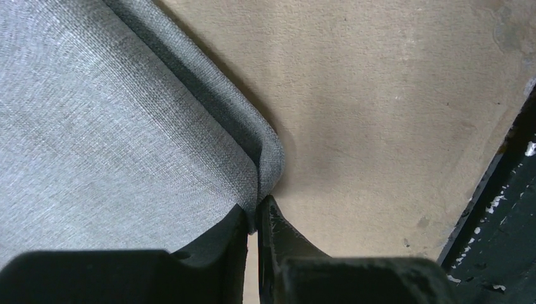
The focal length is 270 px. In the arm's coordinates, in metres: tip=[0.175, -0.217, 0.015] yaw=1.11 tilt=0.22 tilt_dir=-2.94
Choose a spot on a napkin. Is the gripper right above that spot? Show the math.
Napkin: pixel (265, 171)
Spot straight below the gripper: (257, 200)
Gap right in the image ≈ 0.004 m
Gap up in the image ≈ 0.017 m
Image right, in the arm's axes = (cos(yaw), sin(yaw)) = (cos(1.11), sin(1.11)) = (0.445, 0.896)
Image up, in the arm's axes = (-sin(yaw), cos(yaw)) = (-0.896, 0.445)
Move = gap right * image right + gap up * image up = 0.004 * (0.445, 0.896) + 0.017 * (-0.896, 0.445) = (-0.013, 0.011) m
Goal = tip + move = (0.175, -0.217) + (-0.013, 0.011) = (0.162, -0.206) m
Length of the move = sqrt((-0.013)^2 + 0.011^2) = 0.017 m
Lined up (within 0.02 m)? 0.017 < 0.02, so yes
